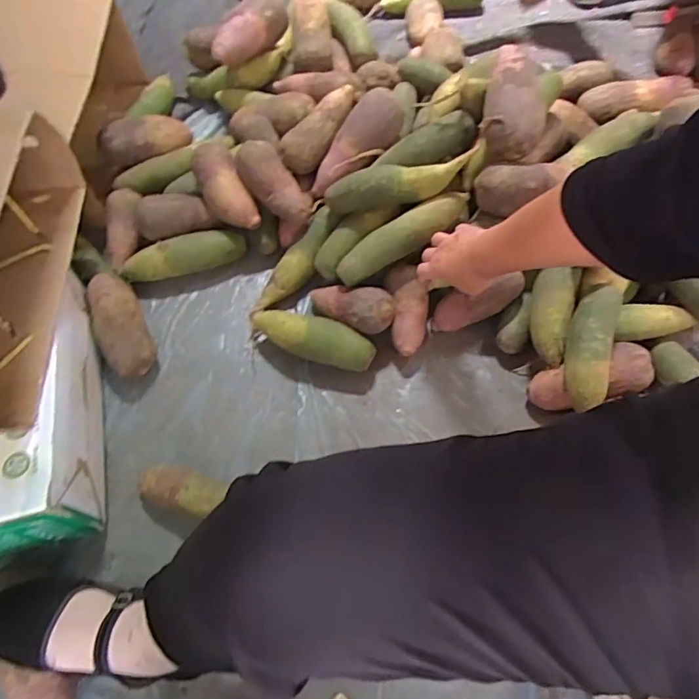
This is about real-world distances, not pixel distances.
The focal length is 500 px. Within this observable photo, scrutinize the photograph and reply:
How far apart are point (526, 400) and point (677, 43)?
824 millimetres

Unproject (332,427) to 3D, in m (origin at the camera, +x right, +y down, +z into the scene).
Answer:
(-0.024, 0.109, 0.701)

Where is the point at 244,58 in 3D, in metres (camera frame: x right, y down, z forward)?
(-0.186, -0.513, 0.878)

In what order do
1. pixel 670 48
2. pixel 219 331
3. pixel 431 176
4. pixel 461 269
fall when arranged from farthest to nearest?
pixel 670 48 > pixel 219 331 > pixel 431 176 > pixel 461 269

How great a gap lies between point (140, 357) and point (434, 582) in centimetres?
56.6

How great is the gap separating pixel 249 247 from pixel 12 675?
1.992 ft

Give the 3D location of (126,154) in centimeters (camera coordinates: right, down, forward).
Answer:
(-37.4, -32.8, 83.7)

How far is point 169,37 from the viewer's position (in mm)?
1028

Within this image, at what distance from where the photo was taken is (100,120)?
3.058 feet

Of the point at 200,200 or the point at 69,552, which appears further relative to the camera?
the point at 200,200

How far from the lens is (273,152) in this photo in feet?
2.48

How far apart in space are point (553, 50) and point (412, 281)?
0.70m

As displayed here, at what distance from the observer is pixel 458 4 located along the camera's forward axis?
3.567 ft

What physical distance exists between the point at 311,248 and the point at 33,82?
0.49m

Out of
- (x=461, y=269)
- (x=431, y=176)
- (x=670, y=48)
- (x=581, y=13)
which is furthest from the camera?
(x=581, y=13)

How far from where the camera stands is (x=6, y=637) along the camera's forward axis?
50.3cm

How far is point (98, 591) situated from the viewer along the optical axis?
537mm

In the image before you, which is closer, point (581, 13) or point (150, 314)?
point (150, 314)

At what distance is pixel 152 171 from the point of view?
83.1 centimetres

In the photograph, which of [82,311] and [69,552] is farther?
[82,311]

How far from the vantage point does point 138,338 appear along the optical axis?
0.69m

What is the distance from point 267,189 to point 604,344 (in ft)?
1.69

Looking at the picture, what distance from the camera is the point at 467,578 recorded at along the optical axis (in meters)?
0.26
